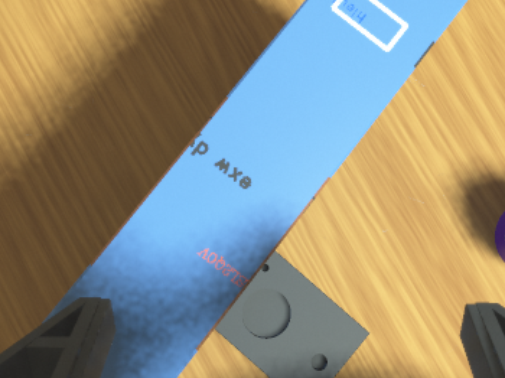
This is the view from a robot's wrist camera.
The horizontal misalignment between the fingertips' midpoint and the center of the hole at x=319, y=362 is 7 cm.
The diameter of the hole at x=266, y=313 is 3 cm.
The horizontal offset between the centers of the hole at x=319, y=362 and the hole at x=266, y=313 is 4 cm.
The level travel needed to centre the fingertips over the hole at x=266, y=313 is 3 cm.
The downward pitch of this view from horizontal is 86 deg.
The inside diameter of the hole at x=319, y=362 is 1 cm.
